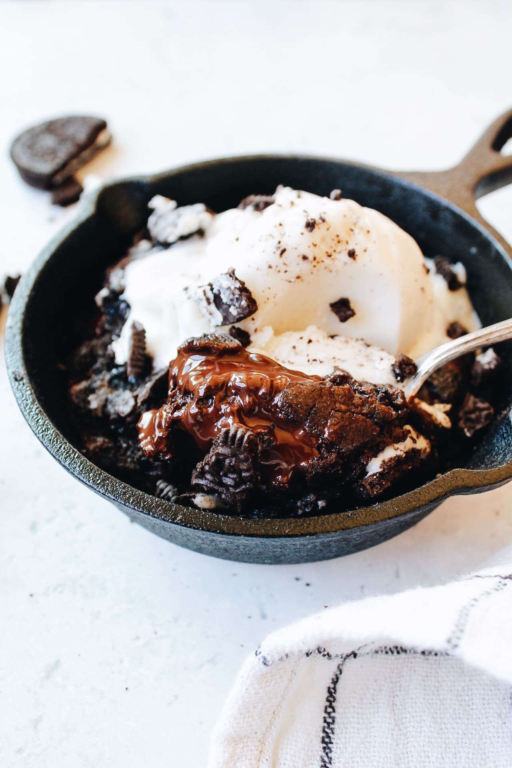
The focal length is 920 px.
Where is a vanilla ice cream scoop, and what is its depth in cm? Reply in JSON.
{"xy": [292, 283], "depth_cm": 25.6}
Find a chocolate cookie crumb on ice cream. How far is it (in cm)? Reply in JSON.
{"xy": [226, 299], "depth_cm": 24.7}
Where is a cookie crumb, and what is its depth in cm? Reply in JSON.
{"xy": [137, 352], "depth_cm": 25.7}
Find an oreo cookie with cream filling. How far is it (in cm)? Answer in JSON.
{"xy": [57, 149], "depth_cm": 37.0}
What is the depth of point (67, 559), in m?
0.271
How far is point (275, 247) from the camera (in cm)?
25.4
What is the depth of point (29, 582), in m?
0.266
